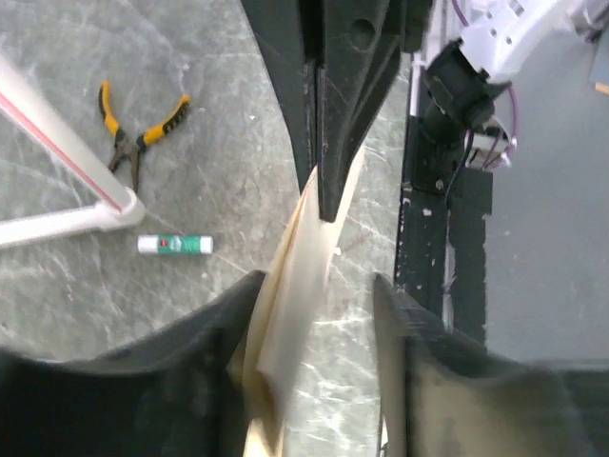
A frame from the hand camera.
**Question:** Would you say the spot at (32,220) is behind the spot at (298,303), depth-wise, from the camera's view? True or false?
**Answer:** True

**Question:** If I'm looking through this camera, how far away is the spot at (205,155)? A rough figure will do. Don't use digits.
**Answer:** Five hundred forty-three millimetres

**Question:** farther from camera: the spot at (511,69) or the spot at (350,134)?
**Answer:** The spot at (511,69)

